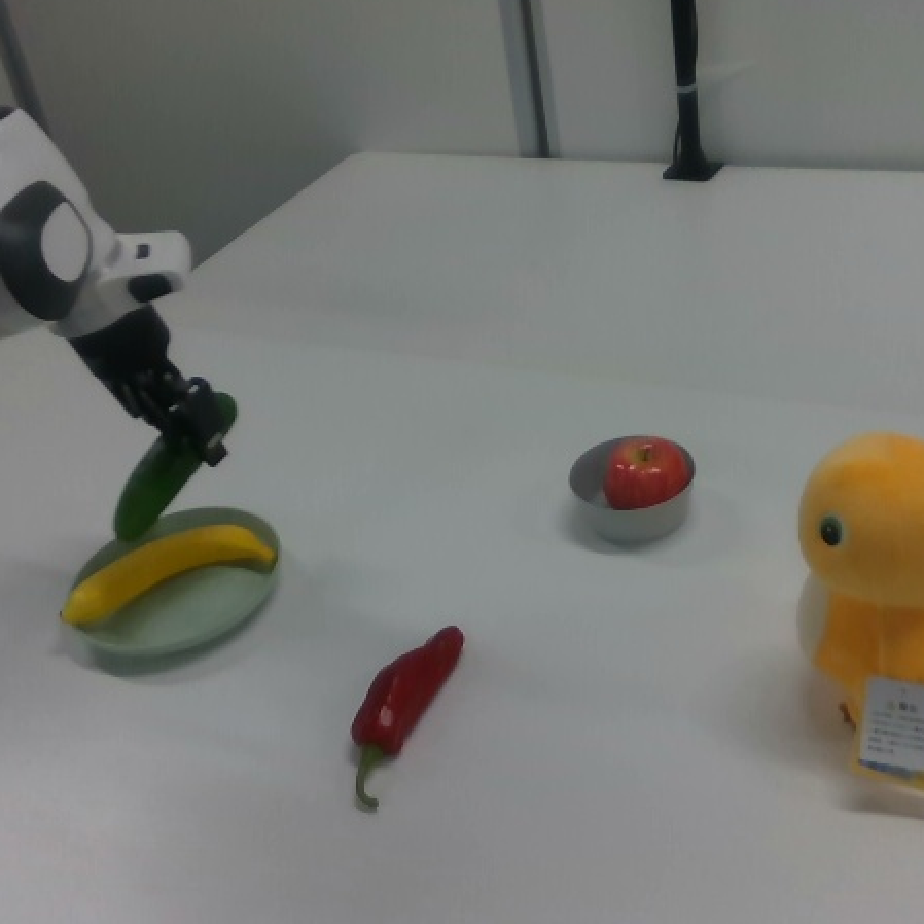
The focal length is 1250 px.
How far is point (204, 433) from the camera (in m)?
1.087
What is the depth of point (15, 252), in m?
0.869
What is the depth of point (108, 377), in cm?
105.0
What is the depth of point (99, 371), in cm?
104.8
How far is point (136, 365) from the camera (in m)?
1.046
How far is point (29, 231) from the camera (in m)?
0.878
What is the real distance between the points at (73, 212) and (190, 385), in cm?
18.7
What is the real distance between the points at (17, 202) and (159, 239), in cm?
15.1
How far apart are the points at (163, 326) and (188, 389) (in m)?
0.061
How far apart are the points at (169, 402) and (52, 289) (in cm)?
21.2
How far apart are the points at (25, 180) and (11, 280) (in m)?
0.091
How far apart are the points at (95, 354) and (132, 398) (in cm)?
8.1
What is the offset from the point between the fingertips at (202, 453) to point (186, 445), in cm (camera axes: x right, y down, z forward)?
-1.9, -0.7, 1.3
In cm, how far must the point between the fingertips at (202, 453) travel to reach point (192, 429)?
6.2
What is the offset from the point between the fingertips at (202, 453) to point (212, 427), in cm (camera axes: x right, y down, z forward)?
2.5, -2.5, -6.4
